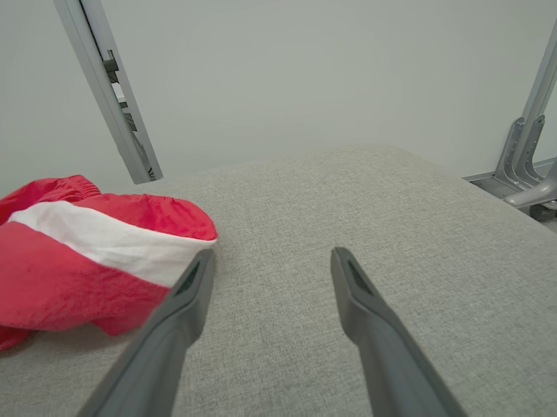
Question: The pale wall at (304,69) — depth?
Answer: 63.1 centimeters

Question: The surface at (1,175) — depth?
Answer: 56.4 centimeters

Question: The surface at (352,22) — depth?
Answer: 60.4 centimeters

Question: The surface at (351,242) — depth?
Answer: 23.4 centimeters

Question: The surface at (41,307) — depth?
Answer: 13.4 centimeters

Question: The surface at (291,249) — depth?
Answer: 22.8 centimeters

